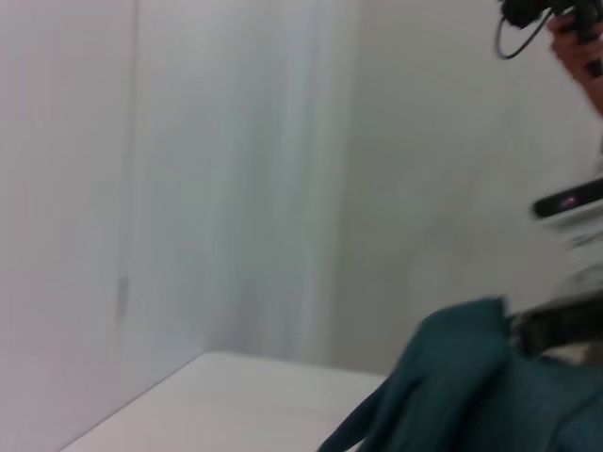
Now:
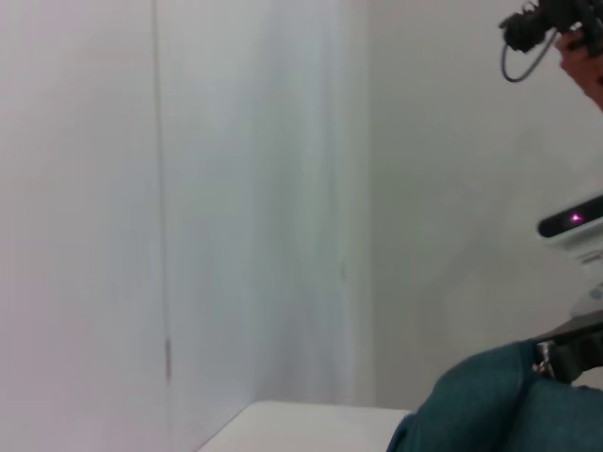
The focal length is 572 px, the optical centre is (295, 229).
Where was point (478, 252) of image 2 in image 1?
[447, 227]
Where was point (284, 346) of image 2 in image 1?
[244, 299]
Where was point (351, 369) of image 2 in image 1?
[310, 330]
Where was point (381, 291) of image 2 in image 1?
[347, 256]
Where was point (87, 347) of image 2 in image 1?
[33, 274]
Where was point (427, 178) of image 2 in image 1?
[406, 148]
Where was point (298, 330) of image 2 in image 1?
[260, 285]
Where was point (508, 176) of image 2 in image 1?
[486, 154]
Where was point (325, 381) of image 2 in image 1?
[283, 339]
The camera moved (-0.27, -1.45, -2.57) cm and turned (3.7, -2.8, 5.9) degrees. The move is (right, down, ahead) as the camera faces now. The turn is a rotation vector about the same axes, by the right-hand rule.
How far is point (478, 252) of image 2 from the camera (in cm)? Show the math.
Match in image 1: (447, 227)
Lens distortion: small
Without the rotation = (447, 227) rotated by (-3.7, 2.8, -5.9) degrees = (478, 247)
Parallax in y = 247 - 252 = -5 px, too small to triangulate
Depth ≈ 169.6 cm
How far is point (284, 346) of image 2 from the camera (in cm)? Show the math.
Match in image 1: (244, 299)
Lens distortion: small
Without the rotation = (244, 299) rotated by (-3.7, 2.8, -5.9) degrees = (281, 340)
Parallax in y = 340 - 346 = -6 px, too small to triangulate
Depth ≈ 99.5 cm
